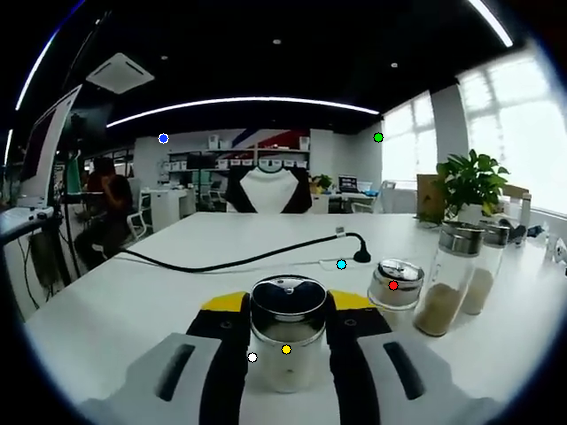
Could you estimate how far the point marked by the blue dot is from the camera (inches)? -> 170.8 in
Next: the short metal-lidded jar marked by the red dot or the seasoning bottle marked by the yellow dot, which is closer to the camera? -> the seasoning bottle
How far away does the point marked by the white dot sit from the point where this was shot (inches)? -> 4.9 in
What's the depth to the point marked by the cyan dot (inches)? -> 13.1 in
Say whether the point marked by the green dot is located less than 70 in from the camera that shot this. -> no
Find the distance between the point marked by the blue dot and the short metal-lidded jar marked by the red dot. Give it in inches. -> 239.8 in
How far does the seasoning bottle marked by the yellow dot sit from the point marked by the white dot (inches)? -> 2.7 in
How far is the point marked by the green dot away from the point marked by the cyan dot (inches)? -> 169.5 in
